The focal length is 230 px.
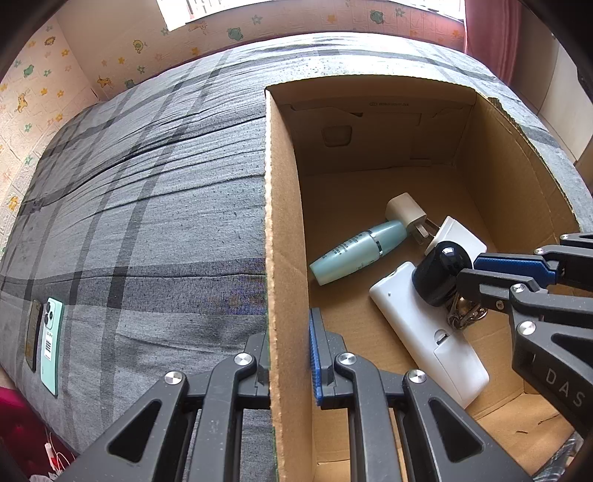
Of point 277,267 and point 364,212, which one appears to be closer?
point 277,267

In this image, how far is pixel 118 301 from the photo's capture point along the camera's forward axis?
0.687 ft

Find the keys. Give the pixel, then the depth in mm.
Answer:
(463, 309), 128 mm

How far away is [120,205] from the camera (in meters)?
0.283

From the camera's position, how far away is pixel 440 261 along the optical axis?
13.2 centimetres

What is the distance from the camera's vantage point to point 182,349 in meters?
0.180

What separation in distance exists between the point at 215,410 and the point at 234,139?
33.7 centimetres

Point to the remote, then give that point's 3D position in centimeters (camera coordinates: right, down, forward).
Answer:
(418, 318), at (9.5, 4.7, 14.9)

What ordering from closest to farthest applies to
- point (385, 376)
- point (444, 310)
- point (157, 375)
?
point (385, 376) → point (444, 310) → point (157, 375)

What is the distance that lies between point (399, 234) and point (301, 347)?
0.438 ft

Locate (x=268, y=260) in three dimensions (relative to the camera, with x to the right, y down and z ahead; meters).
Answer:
(-0.009, 0.002, 0.085)

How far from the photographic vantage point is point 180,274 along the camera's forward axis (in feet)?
0.706

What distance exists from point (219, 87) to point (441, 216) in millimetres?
521

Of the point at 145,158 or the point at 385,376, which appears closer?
the point at 385,376

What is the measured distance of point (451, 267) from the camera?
0.415 feet

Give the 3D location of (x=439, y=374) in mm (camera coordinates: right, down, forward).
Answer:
(109, 88, 128)

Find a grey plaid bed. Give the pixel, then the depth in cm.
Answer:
(148, 222), 25.5 cm

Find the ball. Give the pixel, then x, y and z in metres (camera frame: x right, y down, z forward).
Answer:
(439, 272), at (0.101, 0.011, 0.134)

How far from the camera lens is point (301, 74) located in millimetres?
372

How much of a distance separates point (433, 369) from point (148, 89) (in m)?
0.974

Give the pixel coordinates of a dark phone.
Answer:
(32, 339)

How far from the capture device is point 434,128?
18.2 centimetres
